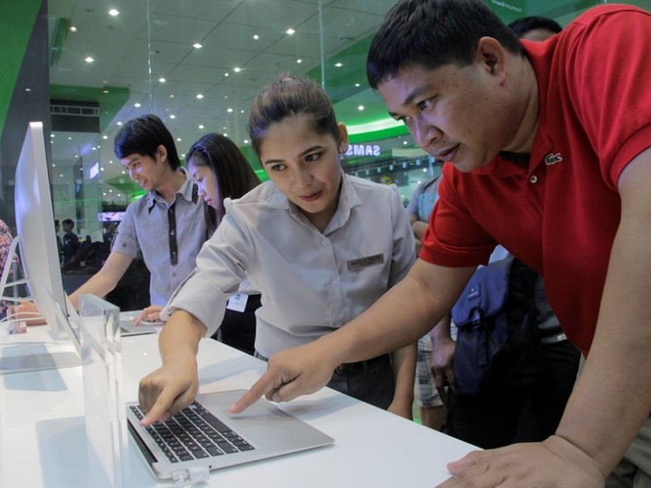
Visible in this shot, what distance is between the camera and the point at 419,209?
8.19ft

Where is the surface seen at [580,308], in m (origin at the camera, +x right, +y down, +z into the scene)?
(0.39, 0.10, 0.88)

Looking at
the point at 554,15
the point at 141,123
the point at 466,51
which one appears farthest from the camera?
the point at 554,15

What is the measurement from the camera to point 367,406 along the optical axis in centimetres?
97

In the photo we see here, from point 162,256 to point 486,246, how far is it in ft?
5.92

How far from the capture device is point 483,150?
0.87 metres

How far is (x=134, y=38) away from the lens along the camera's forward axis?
175 inches

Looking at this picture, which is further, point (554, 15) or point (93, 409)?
point (554, 15)

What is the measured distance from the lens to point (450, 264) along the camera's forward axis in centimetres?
109

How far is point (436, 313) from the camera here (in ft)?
3.65

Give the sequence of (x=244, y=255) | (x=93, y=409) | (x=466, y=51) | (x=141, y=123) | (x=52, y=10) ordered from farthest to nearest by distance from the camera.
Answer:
1. (x=52, y=10)
2. (x=141, y=123)
3. (x=244, y=255)
4. (x=466, y=51)
5. (x=93, y=409)

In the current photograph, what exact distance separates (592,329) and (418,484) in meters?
0.40

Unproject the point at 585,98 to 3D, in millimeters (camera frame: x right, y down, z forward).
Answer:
(324, -181, 714)

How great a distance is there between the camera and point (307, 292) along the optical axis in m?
1.32

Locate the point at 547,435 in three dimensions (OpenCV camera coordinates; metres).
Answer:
(0.60, 0.51, 1.54)

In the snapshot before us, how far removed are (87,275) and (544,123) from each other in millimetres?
4080

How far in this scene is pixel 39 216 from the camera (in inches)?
35.7

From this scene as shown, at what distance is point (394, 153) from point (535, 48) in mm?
3720

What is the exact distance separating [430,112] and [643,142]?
30cm

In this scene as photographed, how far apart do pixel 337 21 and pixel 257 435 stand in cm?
428

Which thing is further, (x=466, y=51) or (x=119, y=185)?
(x=119, y=185)

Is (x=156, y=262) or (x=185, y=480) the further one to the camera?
(x=156, y=262)

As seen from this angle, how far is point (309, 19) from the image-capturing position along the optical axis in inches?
183
